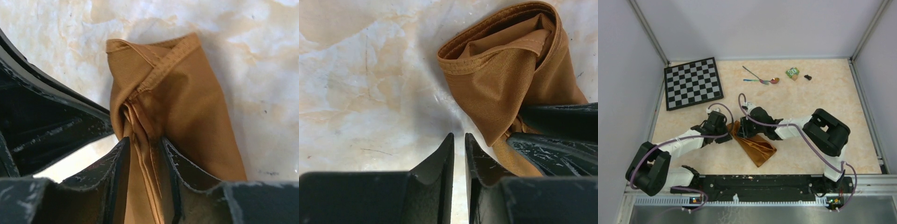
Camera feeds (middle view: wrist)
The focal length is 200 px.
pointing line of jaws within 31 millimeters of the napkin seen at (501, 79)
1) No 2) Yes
1
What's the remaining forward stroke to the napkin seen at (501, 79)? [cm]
0.9 centimeters.
